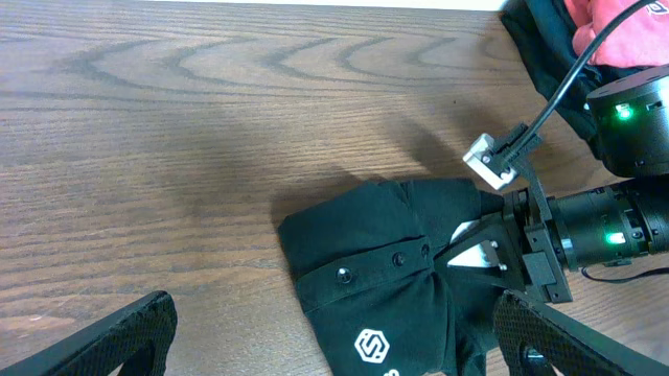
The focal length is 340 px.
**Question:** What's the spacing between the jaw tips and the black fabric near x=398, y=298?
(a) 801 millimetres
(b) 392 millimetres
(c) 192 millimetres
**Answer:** c

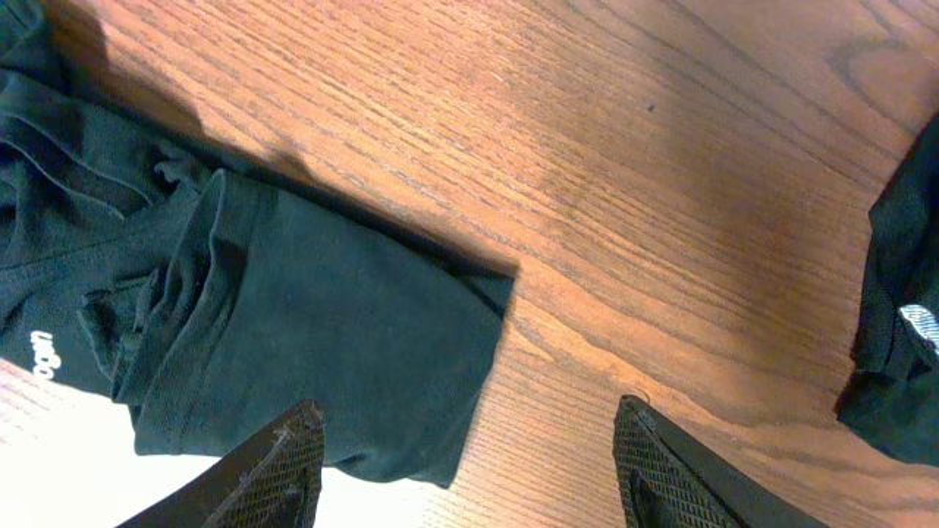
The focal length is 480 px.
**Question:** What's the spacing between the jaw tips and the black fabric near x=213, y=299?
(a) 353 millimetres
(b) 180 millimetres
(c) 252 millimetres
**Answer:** b

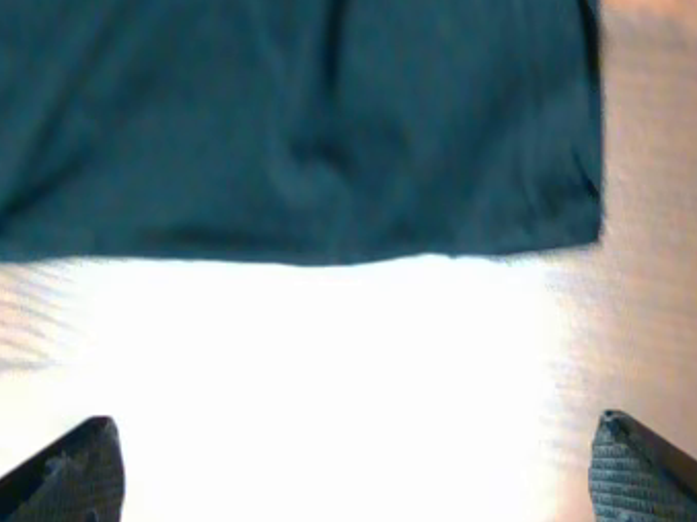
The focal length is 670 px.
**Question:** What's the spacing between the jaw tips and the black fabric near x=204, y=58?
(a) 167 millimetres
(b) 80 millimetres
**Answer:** a

